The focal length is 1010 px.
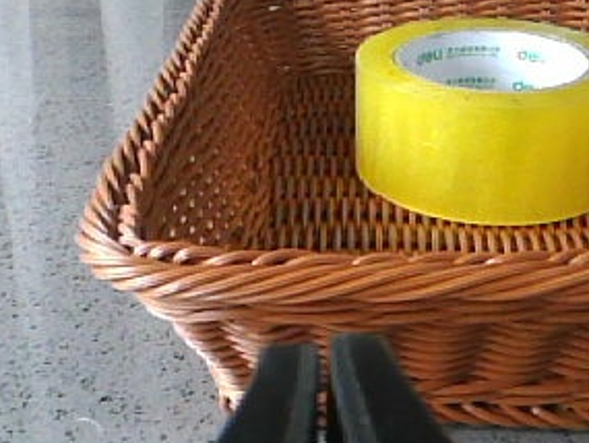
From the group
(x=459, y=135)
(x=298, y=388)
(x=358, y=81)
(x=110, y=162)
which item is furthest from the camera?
(x=358, y=81)

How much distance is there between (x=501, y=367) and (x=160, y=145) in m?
0.129

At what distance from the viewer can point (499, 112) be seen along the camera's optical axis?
1.189ft

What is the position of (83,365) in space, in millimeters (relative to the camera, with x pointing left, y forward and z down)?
(68, 338, 46)

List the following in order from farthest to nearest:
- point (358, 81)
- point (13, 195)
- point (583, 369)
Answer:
point (13, 195)
point (358, 81)
point (583, 369)

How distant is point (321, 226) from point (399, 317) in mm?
141

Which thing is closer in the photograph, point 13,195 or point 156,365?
point 156,365

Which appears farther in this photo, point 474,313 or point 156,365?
point 156,365

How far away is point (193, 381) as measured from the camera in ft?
1.072

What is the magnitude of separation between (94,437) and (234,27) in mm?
249

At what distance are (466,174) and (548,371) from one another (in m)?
0.113

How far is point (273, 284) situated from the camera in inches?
9.85

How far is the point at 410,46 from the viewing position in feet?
1.401

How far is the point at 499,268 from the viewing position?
24.6 cm

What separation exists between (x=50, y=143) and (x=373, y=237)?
7.61 inches

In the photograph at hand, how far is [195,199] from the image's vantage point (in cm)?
34.5

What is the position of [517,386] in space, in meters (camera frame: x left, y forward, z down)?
(-0.063, 0.289, 0.046)

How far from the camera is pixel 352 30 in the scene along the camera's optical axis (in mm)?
537

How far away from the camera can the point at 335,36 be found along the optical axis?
0.538 meters

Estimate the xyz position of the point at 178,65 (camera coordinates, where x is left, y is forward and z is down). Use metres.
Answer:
(0.045, 0.394, -0.061)

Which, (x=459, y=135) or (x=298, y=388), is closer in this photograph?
(x=298, y=388)

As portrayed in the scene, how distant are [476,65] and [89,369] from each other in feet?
0.704

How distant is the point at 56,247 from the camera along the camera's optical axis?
408mm
